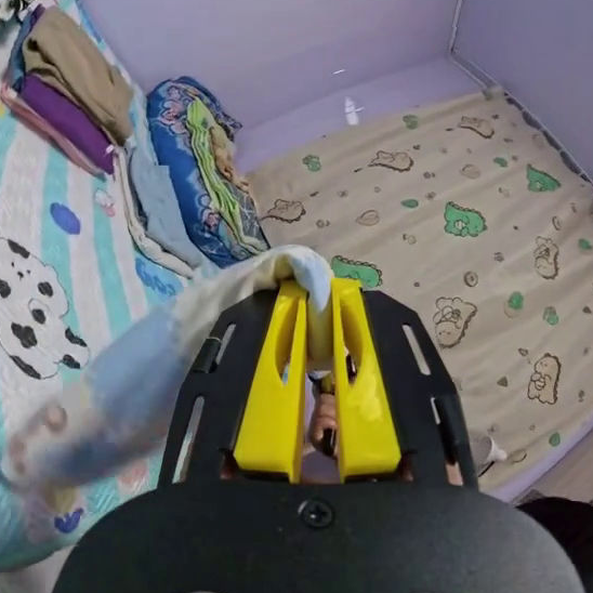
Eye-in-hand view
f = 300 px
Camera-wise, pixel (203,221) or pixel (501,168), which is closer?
Pixel (203,221).

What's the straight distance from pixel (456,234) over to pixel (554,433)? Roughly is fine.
Roughly 5 feet.

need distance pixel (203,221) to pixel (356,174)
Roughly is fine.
Roughly 4 feet.

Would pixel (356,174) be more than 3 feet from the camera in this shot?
Yes.

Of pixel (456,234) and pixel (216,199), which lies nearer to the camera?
Pixel (216,199).

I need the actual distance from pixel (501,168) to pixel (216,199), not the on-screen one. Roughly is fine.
Roughly 7 feet.

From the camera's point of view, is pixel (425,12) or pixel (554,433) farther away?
Pixel (425,12).

